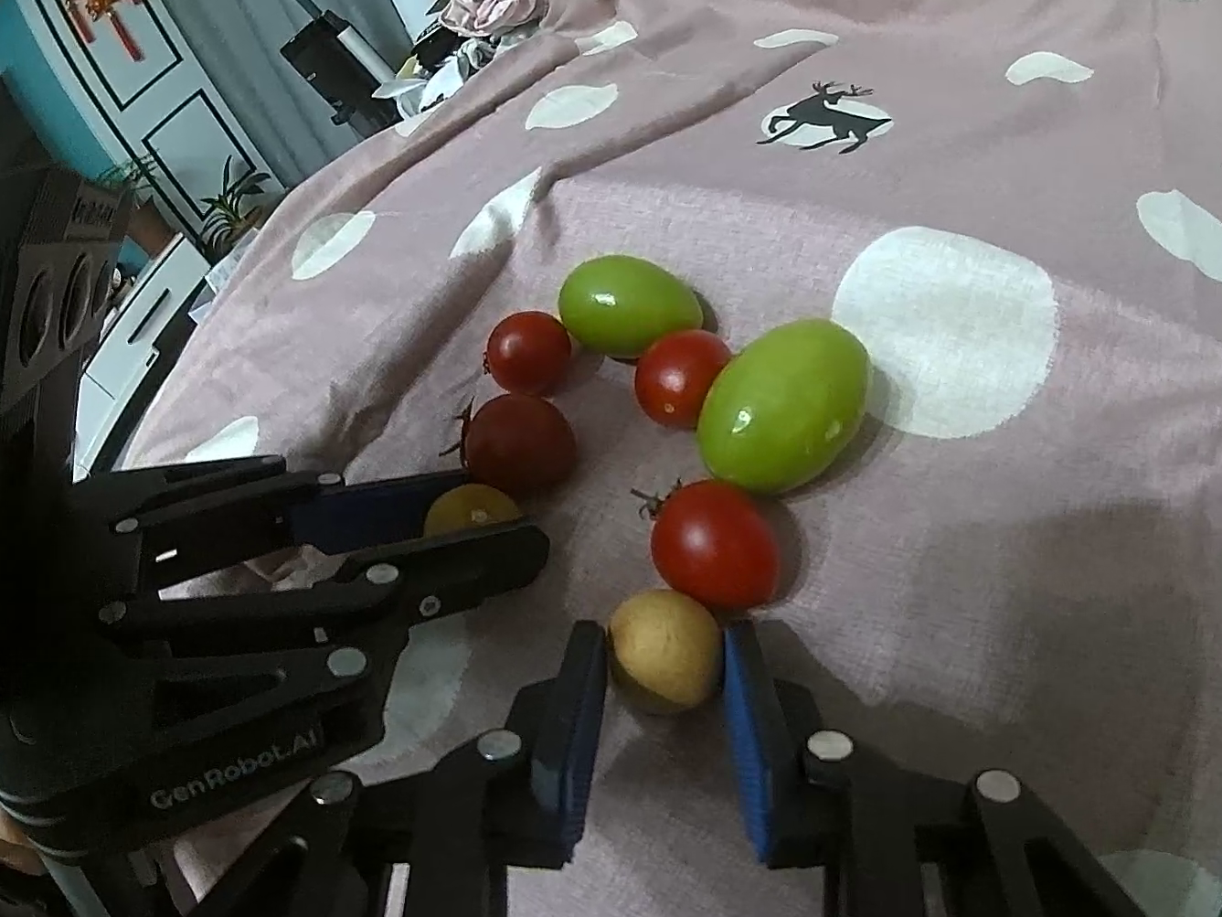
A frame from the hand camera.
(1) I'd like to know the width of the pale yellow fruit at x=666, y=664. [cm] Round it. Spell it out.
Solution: Two centimetres.
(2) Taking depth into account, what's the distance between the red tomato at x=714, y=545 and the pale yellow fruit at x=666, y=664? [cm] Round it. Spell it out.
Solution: Three centimetres.
